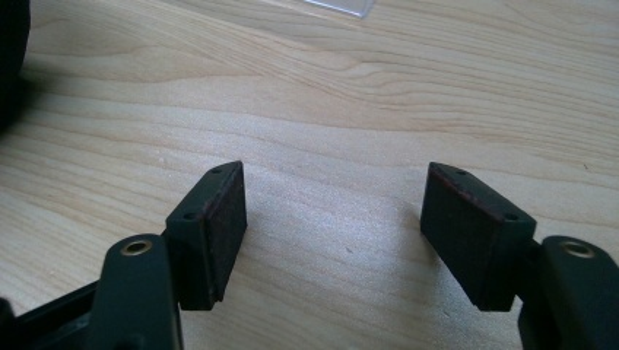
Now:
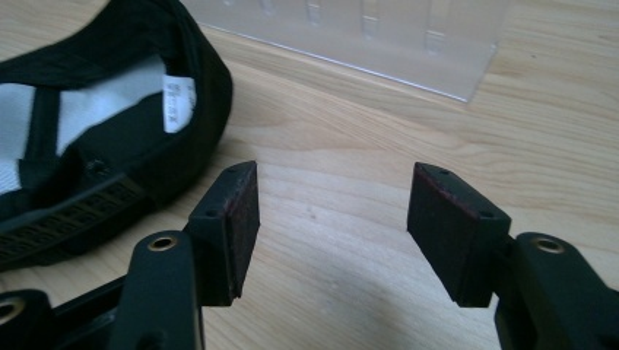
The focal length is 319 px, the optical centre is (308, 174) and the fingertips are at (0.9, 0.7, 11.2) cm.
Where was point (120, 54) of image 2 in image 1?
out of view
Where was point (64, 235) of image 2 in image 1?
out of view
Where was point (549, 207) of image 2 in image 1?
[444, 129]
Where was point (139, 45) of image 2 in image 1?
out of view
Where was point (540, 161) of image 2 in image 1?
[437, 79]
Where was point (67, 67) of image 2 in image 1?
out of view
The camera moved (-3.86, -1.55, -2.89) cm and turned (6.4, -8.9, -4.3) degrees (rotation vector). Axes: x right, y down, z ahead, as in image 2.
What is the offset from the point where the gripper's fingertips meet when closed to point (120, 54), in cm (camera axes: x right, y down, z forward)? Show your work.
In image 1: out of view, so can't triangulate
Estimated depth ~ 21.3 cm
Right of the camera ~ -12.7 cm
Down from the camera ~ -8.1 cm
Offset = (right, down, depth) - fingertips = (-12.7, -8.1, 21.3) - (0.9, 0.7, 11.2) = (-13.6, -8.8, 10.1) cm
Between the fingers? no
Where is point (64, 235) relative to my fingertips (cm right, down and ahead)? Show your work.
In image 1: out of view, so can't triangulate
Estimated depth ~ 14.3 cm
Right of the camera ~ -11.1 cm
Down from the camera ~ 2.8 cm
Offset = (right, down, depth) - fingertips = (-11.1, 2.8, 14.3) - (0.9, 0.7, 11.2) = (-12.0, 2.1, 3.1) cm
Between the fingers? no
